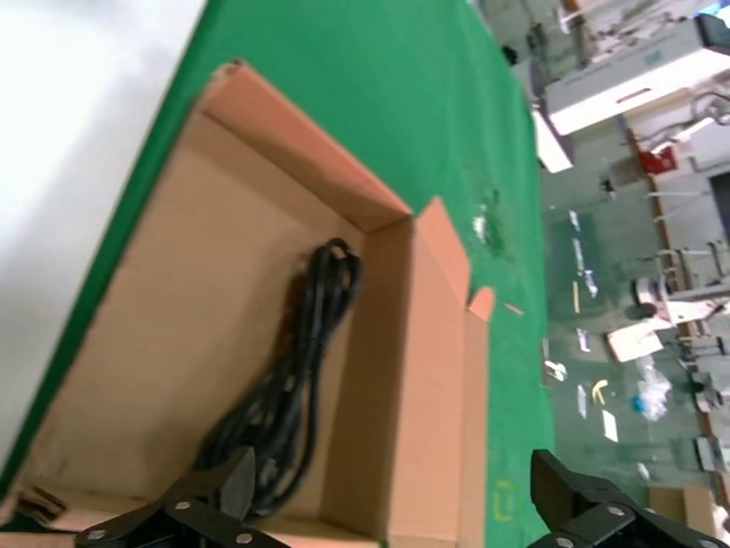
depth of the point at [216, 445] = 238 mm.
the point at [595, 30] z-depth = 5353 mm.
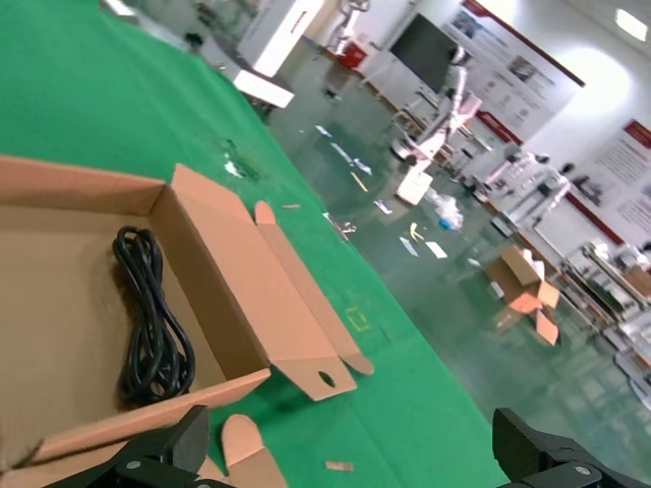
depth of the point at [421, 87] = 7360 mm.
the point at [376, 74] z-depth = 7826 mm.
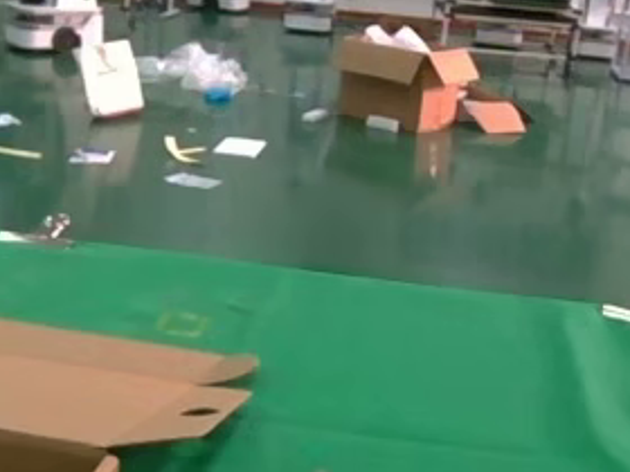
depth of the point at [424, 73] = 4329 mm.
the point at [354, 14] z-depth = 6653 mm.
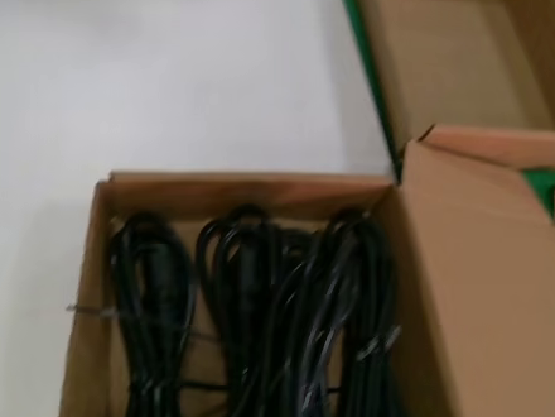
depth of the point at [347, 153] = 393 mm.
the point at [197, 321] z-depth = 300 mm.
